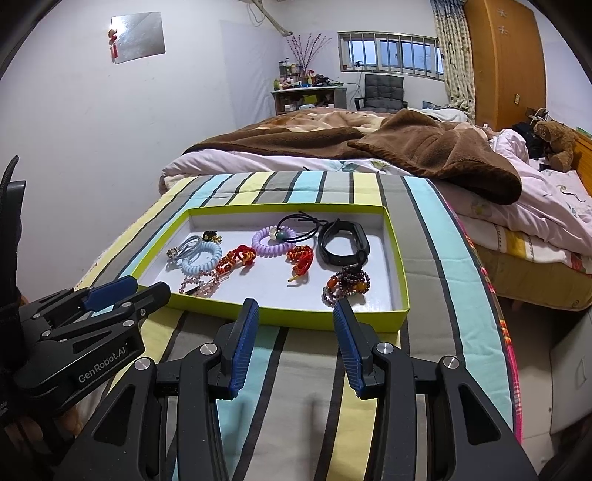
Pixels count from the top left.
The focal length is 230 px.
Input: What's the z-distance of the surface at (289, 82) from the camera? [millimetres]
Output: Its depth is about 2102 mm.
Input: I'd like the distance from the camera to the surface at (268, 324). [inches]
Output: 7.5 in or so.
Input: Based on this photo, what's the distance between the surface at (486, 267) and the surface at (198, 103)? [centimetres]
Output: It's about 191.6 cm.
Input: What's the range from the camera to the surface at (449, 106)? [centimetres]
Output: Somewhere near 157.2 cm.
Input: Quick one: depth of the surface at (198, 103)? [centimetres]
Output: The depth is 136.3 cm.
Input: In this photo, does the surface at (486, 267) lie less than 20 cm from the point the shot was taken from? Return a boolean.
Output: False
